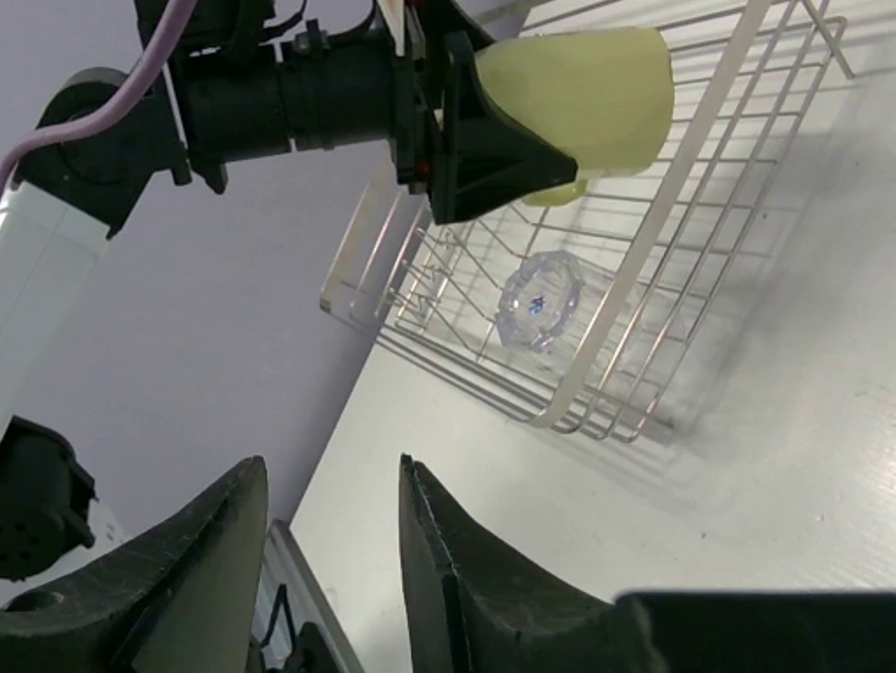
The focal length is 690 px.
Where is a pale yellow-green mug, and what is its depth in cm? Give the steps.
Pixel: (592, 92)
Edge pixels: (523, 126), (669, 70)
Size in the image = √((669 - 523)² + (126 - 70)²) = 156 px
Real size ≈ 8.2 cm
Depth = focal length · real size / size in the image = 690 · 8.2 / 156 = 36.3 cm
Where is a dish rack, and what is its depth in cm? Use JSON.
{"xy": [682, 234], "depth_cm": 48.4}
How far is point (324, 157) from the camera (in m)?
0.790
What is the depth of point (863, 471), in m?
0.336
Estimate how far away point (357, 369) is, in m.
0.888
